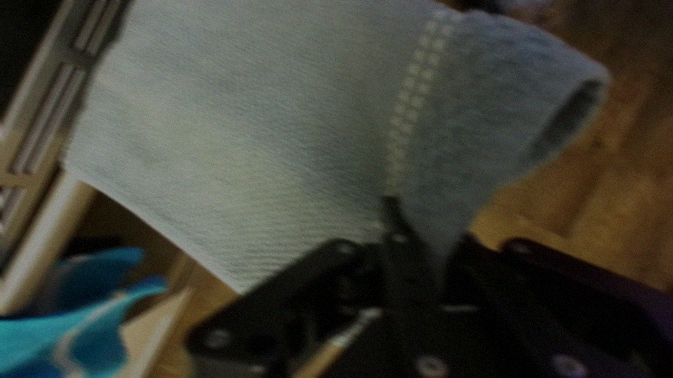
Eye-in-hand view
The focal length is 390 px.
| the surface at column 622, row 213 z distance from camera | 109 cm |
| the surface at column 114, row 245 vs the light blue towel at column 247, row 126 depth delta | 35 cm |
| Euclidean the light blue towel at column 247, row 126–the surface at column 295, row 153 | 3 cm |
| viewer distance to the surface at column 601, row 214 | 109 cm |
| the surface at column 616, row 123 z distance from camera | 109 cm |
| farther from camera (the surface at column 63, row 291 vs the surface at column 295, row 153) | the surface at column 63, row 291 |
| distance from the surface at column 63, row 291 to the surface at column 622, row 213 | 130 cm |
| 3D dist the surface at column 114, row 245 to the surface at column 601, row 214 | 120 cm |
